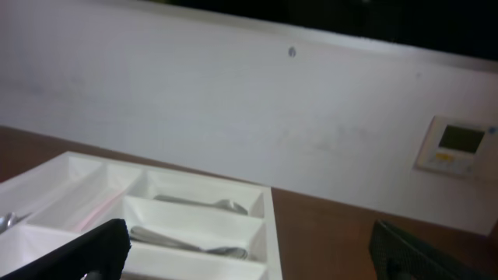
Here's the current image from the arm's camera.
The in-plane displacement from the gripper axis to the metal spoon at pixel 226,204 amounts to 4.5cm to the left and 26.6cm down.
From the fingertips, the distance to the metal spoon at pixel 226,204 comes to 43.5cm.
